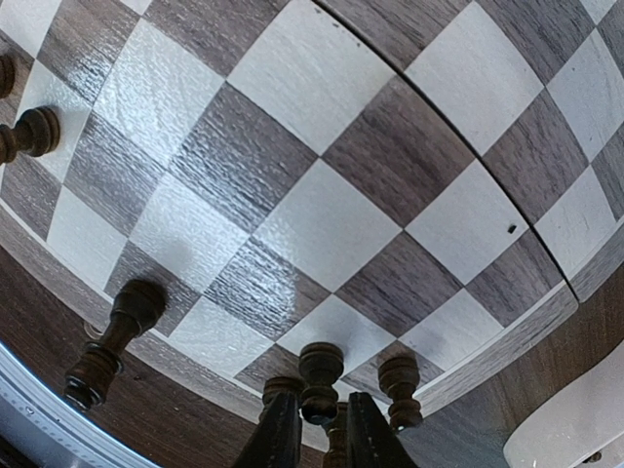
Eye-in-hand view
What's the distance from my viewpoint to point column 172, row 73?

73 millimeters.

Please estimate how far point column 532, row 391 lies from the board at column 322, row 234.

190 millimeters.

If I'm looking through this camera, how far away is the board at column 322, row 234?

92 millimeters.

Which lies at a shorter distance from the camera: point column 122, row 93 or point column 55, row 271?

Point column 122, row 93.

